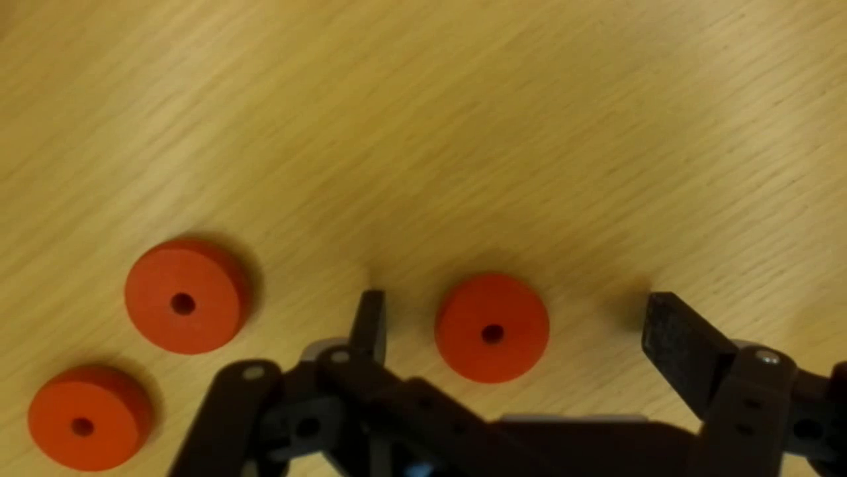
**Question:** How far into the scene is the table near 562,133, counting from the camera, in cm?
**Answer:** 14.8 cm

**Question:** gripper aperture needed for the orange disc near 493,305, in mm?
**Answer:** 36 mm

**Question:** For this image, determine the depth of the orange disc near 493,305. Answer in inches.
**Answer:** 6.0 in

